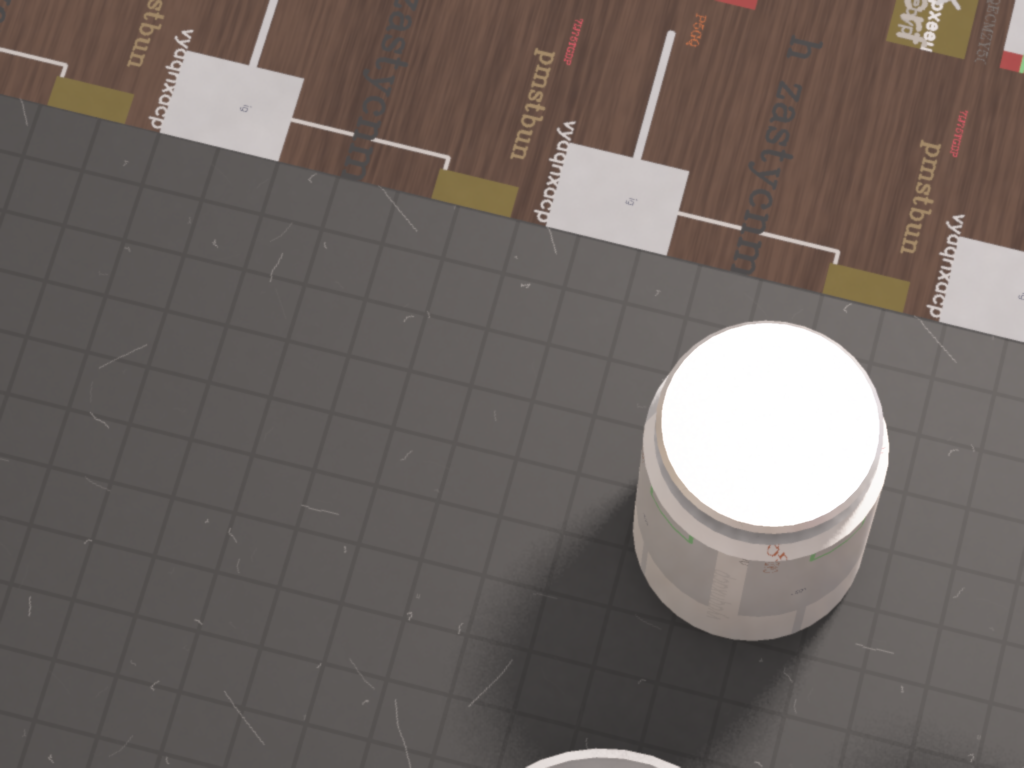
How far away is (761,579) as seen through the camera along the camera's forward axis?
4.211 ft

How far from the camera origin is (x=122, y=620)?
1.35 meters

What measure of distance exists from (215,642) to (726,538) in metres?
0.20

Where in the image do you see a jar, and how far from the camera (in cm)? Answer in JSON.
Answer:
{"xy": [759, 480], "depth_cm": 125.6}

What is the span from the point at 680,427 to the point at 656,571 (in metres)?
0.09

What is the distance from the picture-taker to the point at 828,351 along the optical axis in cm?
127.3

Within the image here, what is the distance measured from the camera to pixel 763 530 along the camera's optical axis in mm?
1251

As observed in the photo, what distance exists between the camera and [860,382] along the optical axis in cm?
126.9

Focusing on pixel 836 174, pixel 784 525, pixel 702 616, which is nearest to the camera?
pixel 784 525

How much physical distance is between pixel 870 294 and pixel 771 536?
3.336ft

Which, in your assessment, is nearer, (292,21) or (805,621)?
(805,621)

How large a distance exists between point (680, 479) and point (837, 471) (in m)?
0.05

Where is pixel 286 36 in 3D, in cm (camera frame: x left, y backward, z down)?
(13.7, -231.7, -21.1)

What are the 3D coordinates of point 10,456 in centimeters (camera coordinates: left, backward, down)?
(18.0, -137.4, 2.6)

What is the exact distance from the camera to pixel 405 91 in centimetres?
230.4

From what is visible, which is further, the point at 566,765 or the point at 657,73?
the point at 657,73

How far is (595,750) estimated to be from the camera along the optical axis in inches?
51.31

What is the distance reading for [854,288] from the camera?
225.8cm
